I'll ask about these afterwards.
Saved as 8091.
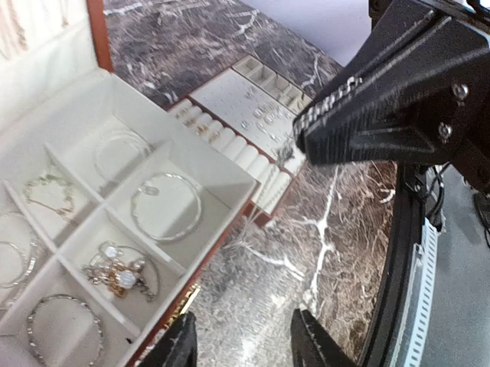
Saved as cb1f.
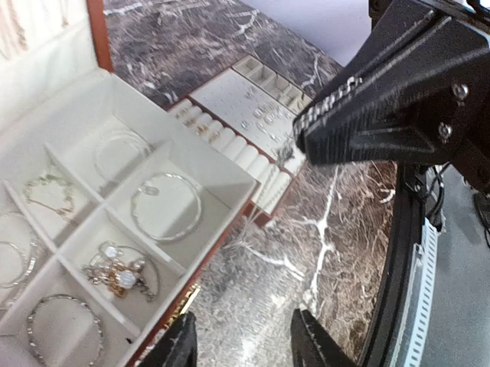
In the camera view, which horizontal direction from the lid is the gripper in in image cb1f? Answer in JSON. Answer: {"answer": "right"}
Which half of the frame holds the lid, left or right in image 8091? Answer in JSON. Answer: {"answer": "left"}
